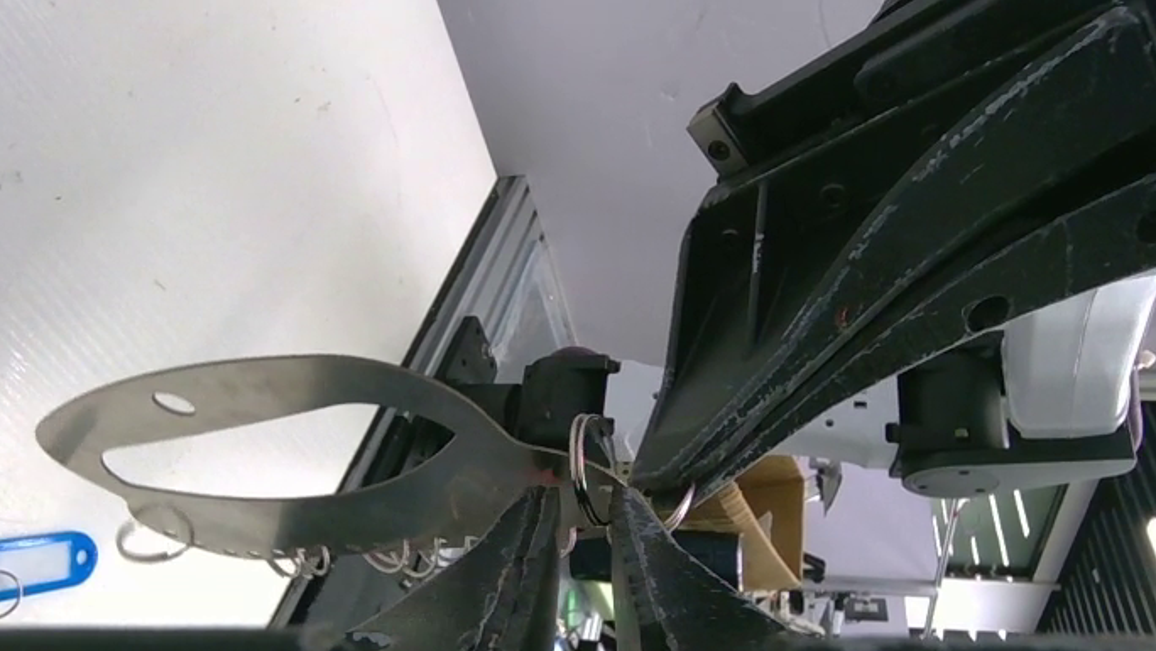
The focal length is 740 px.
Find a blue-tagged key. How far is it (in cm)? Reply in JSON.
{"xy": [16, 567], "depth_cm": 27.5}
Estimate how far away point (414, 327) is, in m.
0.559
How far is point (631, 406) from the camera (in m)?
0.523
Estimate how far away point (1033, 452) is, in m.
0.437
